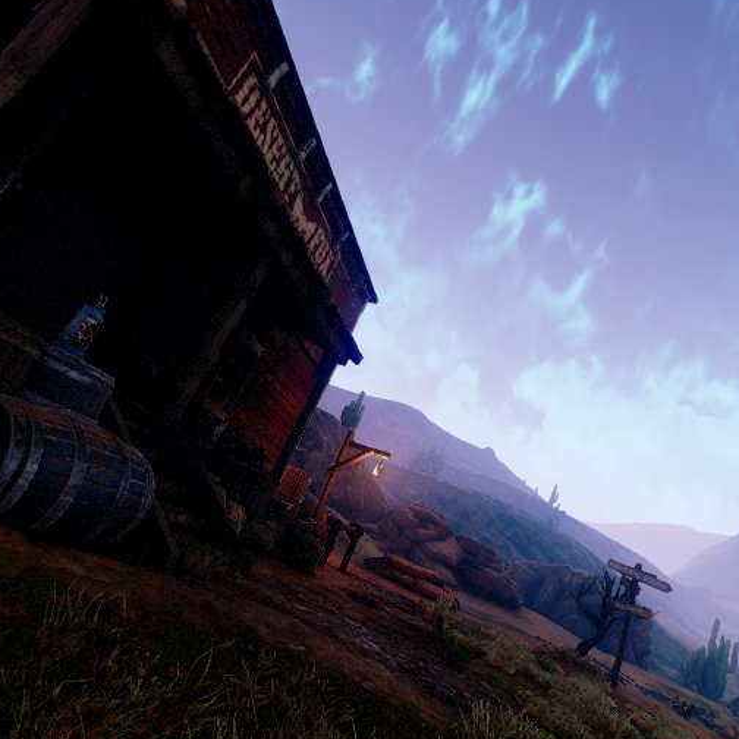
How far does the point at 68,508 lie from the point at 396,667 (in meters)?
2.56

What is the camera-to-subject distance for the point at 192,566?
341 centimetres

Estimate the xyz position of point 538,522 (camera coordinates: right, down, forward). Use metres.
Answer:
(23.05, 20.83, 63.10)

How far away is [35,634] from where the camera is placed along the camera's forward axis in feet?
3.96

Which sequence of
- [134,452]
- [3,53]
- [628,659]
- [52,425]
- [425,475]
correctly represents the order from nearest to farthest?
[52,425], [134,452], [3,53], [628,659], [425,475]

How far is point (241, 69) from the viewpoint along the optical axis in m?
7.32

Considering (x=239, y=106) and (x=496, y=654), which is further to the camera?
(x=239, y=106)

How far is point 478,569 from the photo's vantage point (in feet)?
85.9

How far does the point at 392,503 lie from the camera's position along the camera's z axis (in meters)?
62.0

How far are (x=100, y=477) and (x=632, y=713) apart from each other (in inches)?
435

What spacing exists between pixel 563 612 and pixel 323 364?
38.1 m

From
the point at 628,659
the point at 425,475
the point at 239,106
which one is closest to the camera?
the point at 239,106

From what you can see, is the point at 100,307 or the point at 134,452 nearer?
the point at 134,452

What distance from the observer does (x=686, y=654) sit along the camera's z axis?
190 feet

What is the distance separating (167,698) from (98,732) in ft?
1.12

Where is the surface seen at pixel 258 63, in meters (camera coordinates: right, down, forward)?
(-1.76, -4.88, 7.61)

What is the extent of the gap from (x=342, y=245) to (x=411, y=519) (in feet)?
70.0

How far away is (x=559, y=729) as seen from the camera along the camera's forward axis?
180 inches

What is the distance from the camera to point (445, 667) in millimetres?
4576

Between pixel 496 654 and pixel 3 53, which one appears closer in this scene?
pixel 3 53

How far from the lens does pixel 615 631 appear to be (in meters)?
31.4

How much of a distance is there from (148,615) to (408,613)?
6725 mm

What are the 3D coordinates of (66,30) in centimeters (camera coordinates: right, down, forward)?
(-212, -238, 336)
